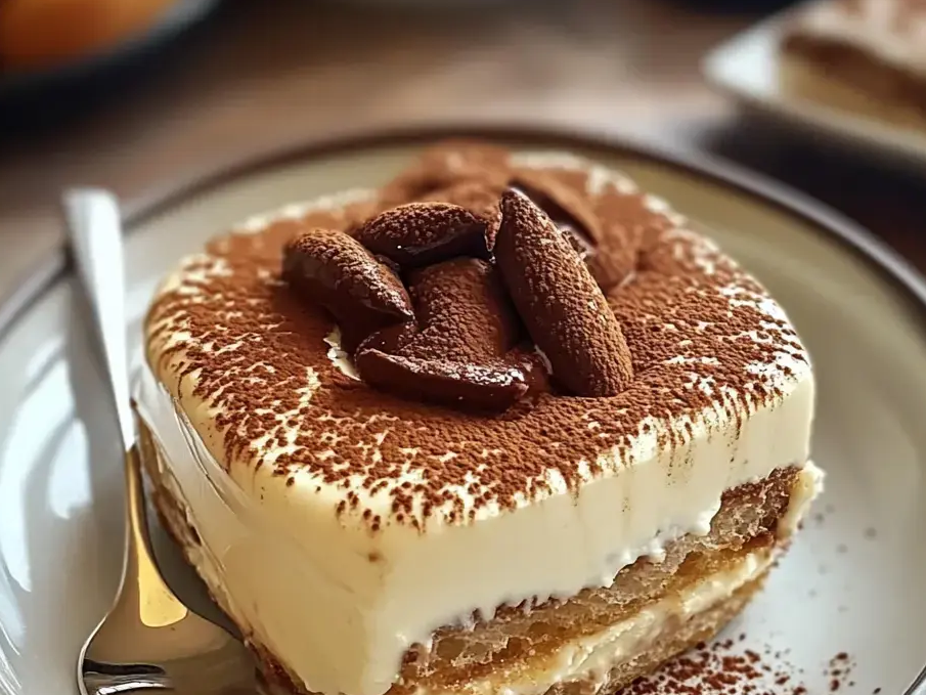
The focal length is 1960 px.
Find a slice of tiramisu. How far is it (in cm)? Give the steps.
Position in the image: (473, 441)
Edge pixels: (147, 457), (807, 431)
Size in the image = sqrt((807 - 147)**2 + (457 - 431)**2) = 661 px
Real size ~ 11.3 cm
Distance from the camera = focal length * real size / size in the image = 1960 * 11.3 / 661 = 33.5 cm
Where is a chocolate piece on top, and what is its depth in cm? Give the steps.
Position in the image: (561, 301)
Edge pixels: (503, 193), (611, 395)
Size in the image = sqrt((611 - 503)**2 + (395 - 193)**2) = 229 px
Real size ~ 3.9 cm
Distance from the camera = focal length * real size / size in the image = 1960 * 3.9 / 229 = 33.4 cm
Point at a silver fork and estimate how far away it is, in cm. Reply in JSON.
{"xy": [146, 621], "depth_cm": 34.3}
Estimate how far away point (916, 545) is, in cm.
36.1
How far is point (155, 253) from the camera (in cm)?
41.9
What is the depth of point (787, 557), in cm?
37.0
